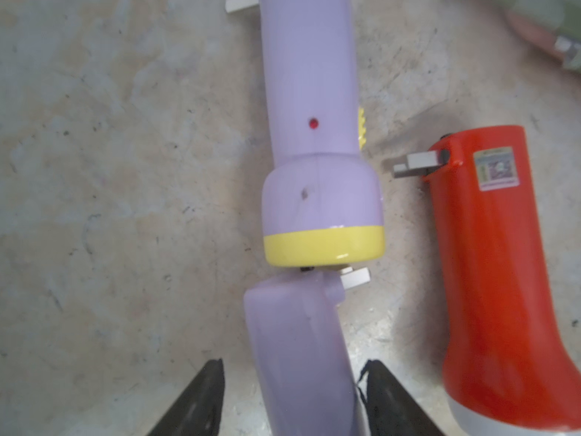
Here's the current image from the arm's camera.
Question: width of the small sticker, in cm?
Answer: 1.5 cm

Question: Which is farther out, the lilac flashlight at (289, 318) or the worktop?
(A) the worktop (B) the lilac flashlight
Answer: A

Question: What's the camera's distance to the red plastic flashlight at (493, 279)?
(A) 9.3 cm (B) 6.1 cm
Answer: A

